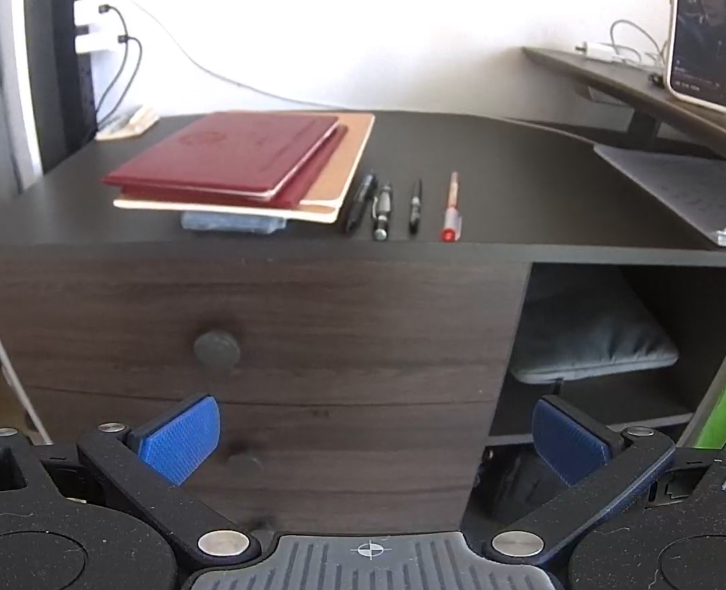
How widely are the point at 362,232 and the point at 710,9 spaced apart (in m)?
0.42

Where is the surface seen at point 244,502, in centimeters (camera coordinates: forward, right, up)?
(63.3, -16.6, -28.7)

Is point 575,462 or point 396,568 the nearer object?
point 396,568

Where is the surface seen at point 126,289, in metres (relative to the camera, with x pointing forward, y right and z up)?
(0.431, -0.222, 0.005)

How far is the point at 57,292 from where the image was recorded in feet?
1.42

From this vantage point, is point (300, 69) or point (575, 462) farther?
point (300, 69)

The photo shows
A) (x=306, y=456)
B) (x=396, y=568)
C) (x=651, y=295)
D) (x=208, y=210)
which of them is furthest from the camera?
(x=651, y=295)

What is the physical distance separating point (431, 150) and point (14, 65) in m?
0.63

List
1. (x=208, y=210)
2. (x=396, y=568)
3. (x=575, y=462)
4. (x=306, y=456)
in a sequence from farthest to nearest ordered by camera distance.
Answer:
(x=306, y=456), (x=208, y=210), (x=575, y=462), (x=396, y=568)

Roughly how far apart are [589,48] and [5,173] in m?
0.94

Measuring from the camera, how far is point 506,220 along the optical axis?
44.2cm

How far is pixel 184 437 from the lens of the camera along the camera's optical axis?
107mm

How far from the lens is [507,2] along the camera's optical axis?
690mm

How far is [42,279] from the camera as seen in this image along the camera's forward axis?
42.4 cm

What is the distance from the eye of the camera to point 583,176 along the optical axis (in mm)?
566

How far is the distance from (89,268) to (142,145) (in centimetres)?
30.5

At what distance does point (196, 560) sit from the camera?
56mm

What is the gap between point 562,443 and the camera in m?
0.11

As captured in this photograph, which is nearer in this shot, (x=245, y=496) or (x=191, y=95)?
(x=245, y=496)

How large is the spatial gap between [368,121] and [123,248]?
0.31 m

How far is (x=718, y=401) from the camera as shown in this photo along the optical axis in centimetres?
69.1

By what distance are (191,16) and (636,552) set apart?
34.46 inches

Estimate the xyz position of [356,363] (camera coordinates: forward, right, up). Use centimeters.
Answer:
(48.5, -0.7, -6.7)
